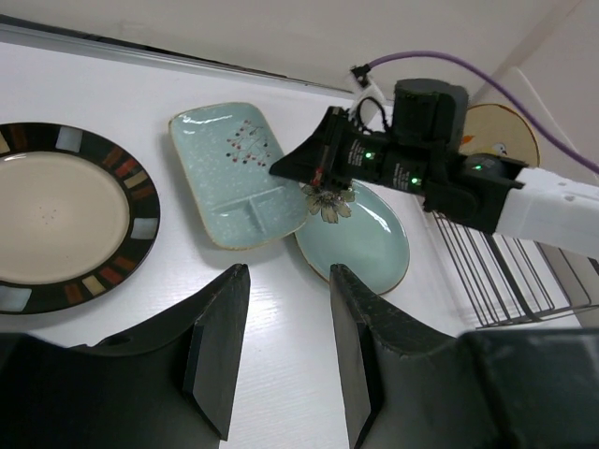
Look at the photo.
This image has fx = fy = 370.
The gripper's remaining advance to be level with the teal plate located at <227, 147> is 306 millimetres.
The off-center distance of the teal plate located at <227, 147> from the gripper centerline is 91 millimetres left.
